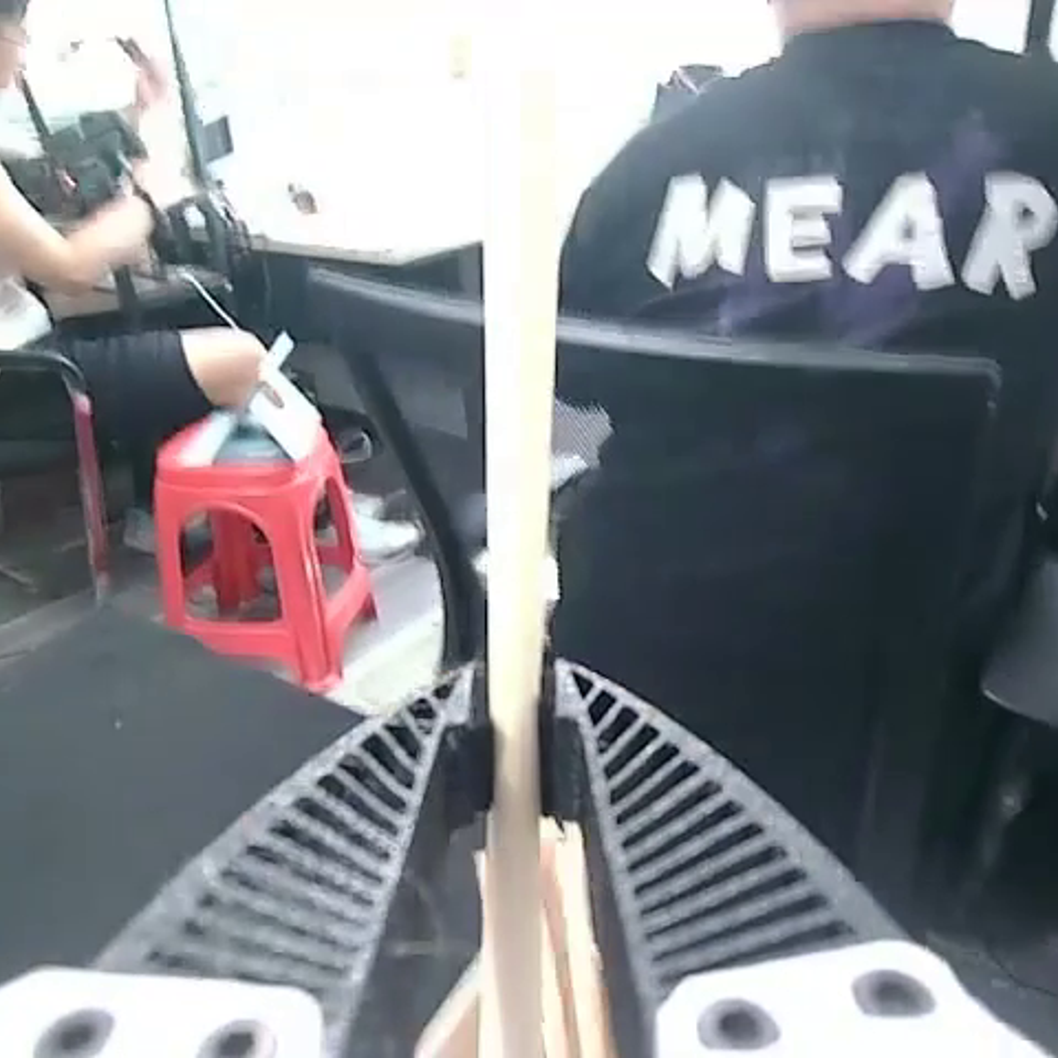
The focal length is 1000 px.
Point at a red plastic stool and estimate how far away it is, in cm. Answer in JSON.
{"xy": [270, 497], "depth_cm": 127.9}
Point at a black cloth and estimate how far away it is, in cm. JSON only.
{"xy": [902, 111], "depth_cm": 57.9}
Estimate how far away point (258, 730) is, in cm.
55.4
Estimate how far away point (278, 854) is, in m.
0.093
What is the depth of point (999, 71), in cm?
57.0
